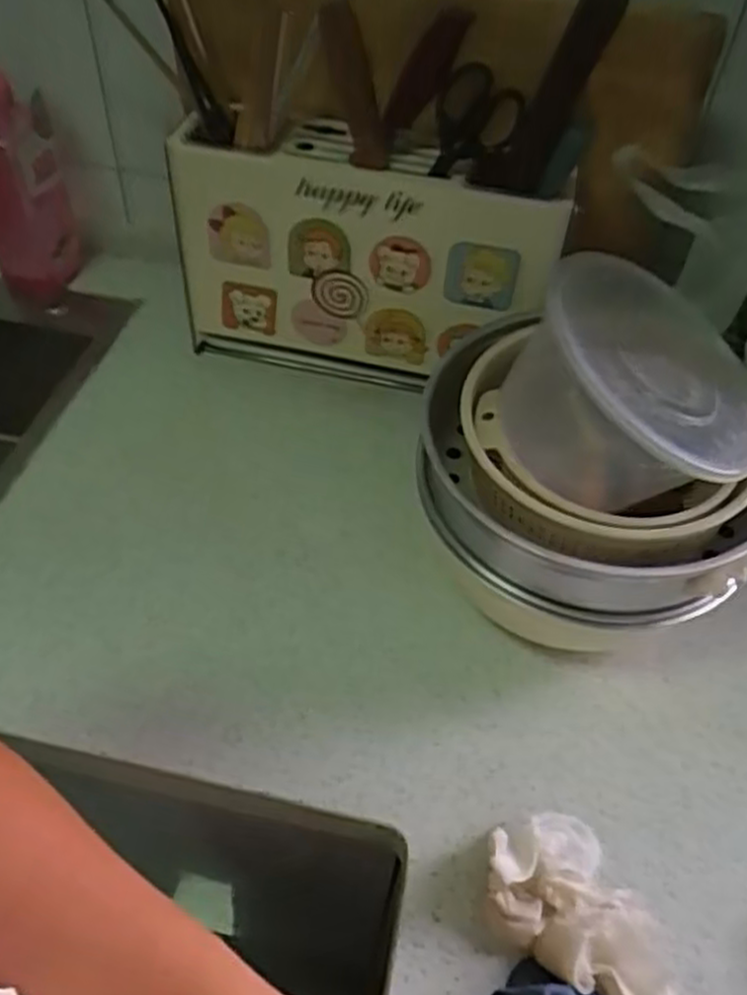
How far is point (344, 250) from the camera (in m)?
0.726
